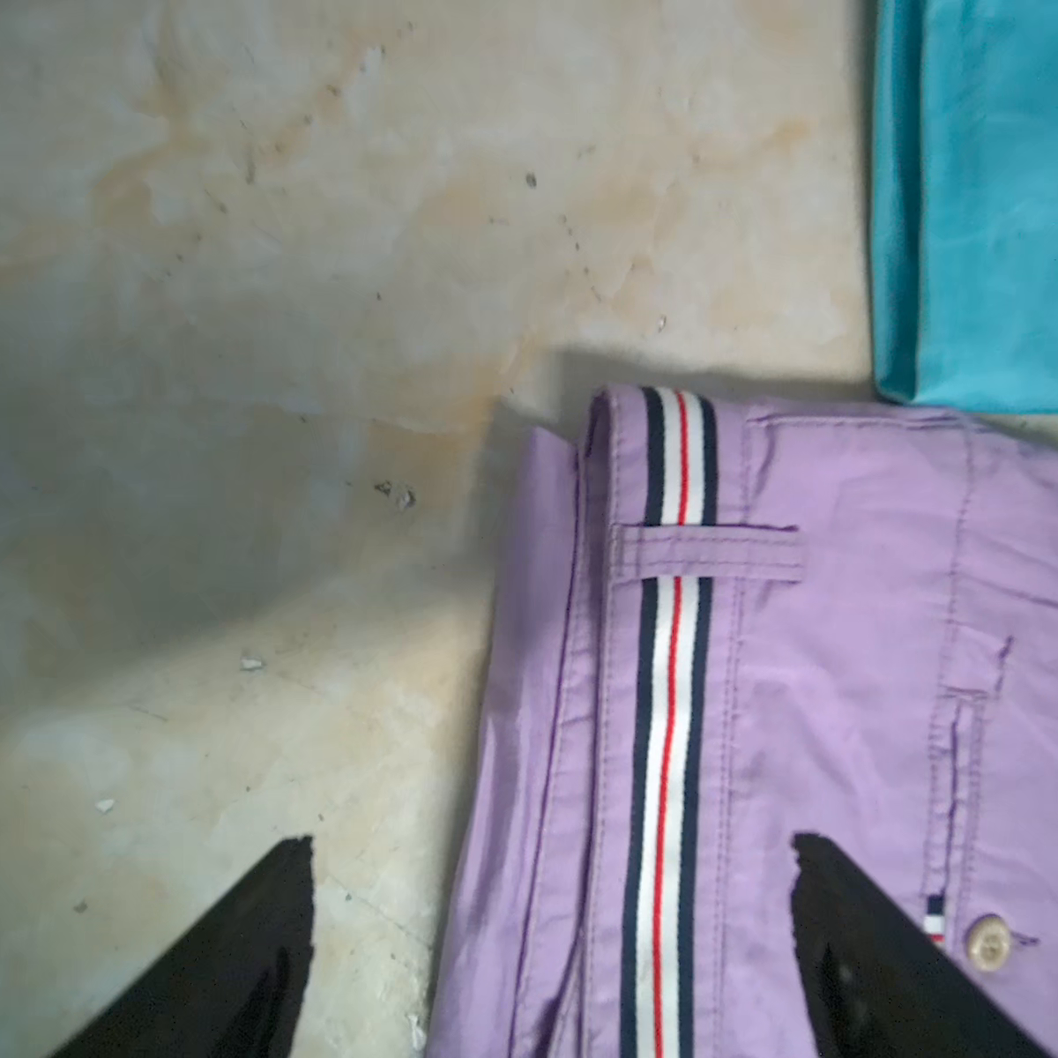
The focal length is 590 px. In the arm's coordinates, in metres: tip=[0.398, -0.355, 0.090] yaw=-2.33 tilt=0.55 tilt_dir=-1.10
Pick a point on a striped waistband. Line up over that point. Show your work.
Striped waistband: pixel (666, 686)
Going straight down, the gripper lands at: (526, 757)
Gap right in the picture: about 0.033 m
Gap up in the picture: about 0.016 m
Picture right, in the arm's axes = (cos(yaw), sin(yaw)) = (cos(-2.33), sin(-2.33)) = (-0.688, -0.725)
Picture up, in the arm's axes = (-sin(yaw), cos(yaw)) = (0.725, -0.688)
Move = gap right * picture right + gap up * picture up = 0.033 * (-0.688, -0.725) + 0.016 * (0.725, -0.688) = (-0.011, -0.035) m
New position = tip + move = (0.398, -0.355) + (-0.011, -0.035) = (0.387, -0.390) m
Length of the move = sqrt((-0.011)^2 + (-0.035)^2) = 0.037 m
Already lined up (within 0.02 m)? 0.037 >= 0.02, so no
